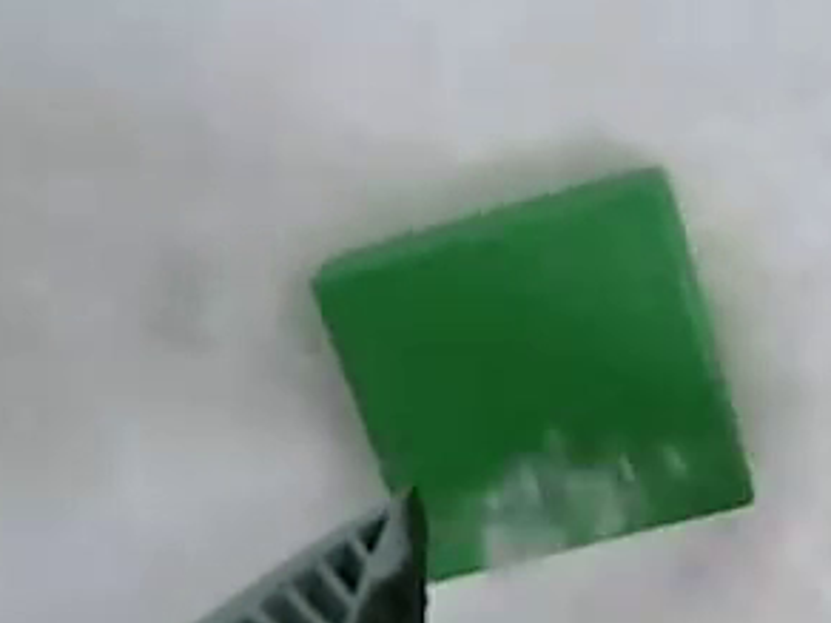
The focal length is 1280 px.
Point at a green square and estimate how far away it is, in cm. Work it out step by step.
Position in the image: (533, 368)
Edges: (366, 431), (713, 329)
Span in the image = sqrt((713 - 366)**2 + (431 - 329)**2) = 362 px
True span ~ 3.6 cm
Distance from the camera = focal length * true span / span in the image = 1280 * 3.6 / 362 = 12.7 cm
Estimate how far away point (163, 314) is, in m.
0.13
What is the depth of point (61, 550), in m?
0.14
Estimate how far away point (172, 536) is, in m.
0.14
